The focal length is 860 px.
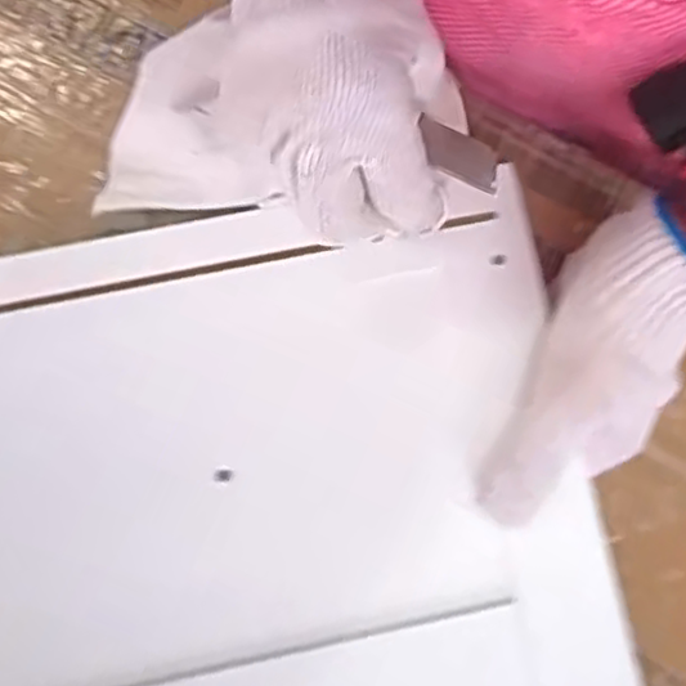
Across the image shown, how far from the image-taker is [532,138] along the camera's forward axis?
421 millimetres

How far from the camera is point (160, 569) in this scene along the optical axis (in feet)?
1.189

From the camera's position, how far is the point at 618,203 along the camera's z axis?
413 mm

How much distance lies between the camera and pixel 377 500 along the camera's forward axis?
0.364 meters

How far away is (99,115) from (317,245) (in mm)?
149

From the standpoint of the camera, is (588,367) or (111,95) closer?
(588,367)

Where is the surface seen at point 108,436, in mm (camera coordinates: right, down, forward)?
(-94, 35, 374)

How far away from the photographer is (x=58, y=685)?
0.360 m

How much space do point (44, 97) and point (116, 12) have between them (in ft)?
0.191

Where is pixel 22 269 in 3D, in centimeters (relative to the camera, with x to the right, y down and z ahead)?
(-13.8, -3.4, 38.5)

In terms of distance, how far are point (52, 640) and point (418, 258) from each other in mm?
203

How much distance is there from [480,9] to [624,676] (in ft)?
0.896

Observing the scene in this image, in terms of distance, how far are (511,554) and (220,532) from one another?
0.115 metres

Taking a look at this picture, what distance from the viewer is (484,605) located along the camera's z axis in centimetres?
35.3

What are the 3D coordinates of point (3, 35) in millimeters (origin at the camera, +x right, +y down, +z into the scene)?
(-178, -162, 443)

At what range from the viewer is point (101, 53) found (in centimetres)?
44.0

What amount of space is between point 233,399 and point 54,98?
19.1 cm

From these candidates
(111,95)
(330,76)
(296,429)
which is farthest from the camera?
(111,95)

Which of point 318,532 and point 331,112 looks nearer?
point 331,112

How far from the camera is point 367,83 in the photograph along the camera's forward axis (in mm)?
296

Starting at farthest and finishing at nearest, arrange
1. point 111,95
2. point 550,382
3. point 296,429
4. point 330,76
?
1. point 111,95
2. point 296,429
3. point 550,382
4. point 330,76

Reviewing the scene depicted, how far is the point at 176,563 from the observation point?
363 mm

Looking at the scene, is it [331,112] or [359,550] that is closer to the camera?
[331,112]
